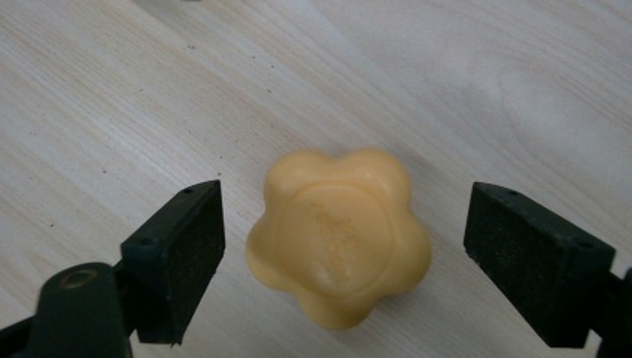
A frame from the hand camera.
1. Tell me how wide the yellow flower-shaped soap bar is. I need it in m. Roughly is fine.
0.06
2. Tell me how far into the scene the yellow flower-shaped soap bar sits, measured from the camera. I need it in m. Roughly is fine.
0.10
